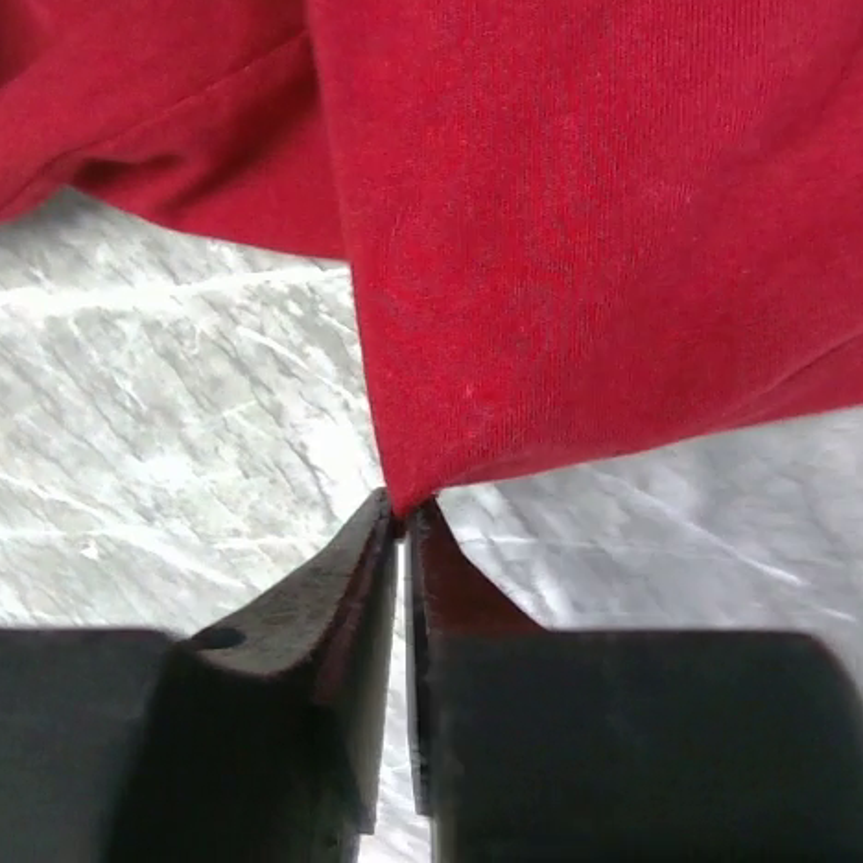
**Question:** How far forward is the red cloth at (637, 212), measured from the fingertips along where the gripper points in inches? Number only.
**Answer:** 1.6

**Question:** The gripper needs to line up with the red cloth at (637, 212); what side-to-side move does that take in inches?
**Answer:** right: 1.8

